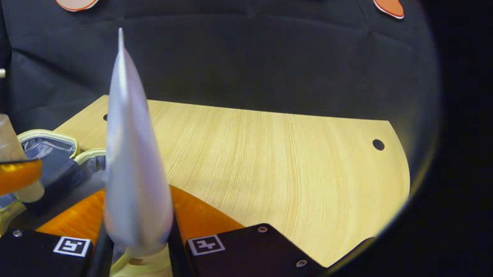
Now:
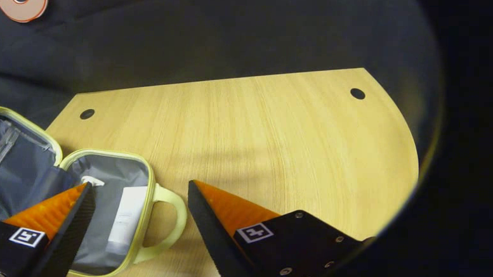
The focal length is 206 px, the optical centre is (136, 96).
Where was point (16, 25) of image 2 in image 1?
[62, 12]
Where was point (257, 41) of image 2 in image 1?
[298, 75]
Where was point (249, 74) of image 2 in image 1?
[282, 108]
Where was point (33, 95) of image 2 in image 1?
[60, 85]
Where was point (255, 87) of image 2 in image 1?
[285, 122]
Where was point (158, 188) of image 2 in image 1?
hidden
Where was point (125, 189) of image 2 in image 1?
hidden
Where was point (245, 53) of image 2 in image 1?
[284, 86]
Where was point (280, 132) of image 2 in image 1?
[302, 170]
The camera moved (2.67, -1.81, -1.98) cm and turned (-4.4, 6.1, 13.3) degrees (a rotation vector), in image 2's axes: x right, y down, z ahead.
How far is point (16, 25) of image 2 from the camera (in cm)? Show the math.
Same point in image 1: (62, 12)
Lens distortion: too large to triangulate
Estimated depth ~ 58.7 cm
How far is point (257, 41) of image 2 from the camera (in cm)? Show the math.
Same point in image 1: (298, 75)
Lens distortion: too large to triangulate
Estimated depth ~ 45.5 cm
